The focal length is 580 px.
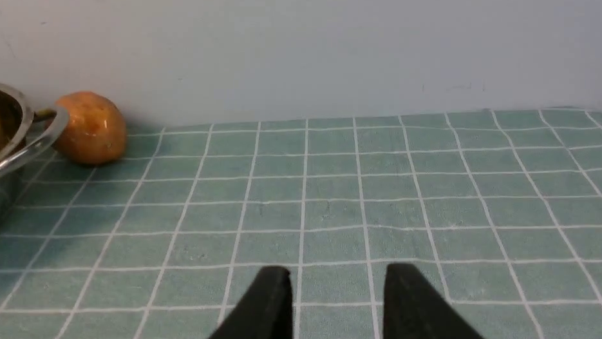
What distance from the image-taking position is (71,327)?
36.9cm

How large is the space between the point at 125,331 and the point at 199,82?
0.290 meters

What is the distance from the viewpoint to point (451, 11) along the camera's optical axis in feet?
1.790

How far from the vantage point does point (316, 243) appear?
1.400 ft

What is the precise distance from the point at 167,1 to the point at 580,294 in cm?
41.9

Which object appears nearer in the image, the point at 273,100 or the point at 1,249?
the point at 1,249

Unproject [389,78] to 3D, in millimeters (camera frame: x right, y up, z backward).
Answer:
(89, 92, -583)

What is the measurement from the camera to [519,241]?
0.417 meters

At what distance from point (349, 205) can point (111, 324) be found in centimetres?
19.6

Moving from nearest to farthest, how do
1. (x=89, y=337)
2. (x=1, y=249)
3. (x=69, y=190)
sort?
1. (x=89, y=337)
2. (x=1, y=249)
3. (x=69, y=190)

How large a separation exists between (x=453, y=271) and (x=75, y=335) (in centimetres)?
24.3

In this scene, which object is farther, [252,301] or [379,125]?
[379,125]

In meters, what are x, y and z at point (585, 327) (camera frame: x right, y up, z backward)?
(0.169, -0.094, -0.345)

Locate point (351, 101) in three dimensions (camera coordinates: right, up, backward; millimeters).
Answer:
(52, 70, -596)

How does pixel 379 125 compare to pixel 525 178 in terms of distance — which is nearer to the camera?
pixel 525 178

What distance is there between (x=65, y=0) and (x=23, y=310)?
0.293 meters

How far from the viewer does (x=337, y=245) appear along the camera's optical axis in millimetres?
422

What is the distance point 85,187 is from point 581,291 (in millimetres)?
396

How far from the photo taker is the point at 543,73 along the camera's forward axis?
1.902 feet

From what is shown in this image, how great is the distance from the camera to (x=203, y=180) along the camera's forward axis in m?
0.511

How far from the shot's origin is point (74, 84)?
586mm

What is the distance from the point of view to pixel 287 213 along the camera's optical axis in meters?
0.460

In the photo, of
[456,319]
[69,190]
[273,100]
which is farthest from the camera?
[273,100]
